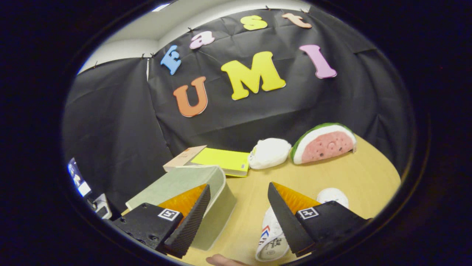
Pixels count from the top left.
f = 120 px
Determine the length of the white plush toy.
186 mm
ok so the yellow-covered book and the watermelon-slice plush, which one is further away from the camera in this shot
The yellow-covered book
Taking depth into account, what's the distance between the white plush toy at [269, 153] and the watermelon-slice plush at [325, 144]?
224 mm
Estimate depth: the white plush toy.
444 mm
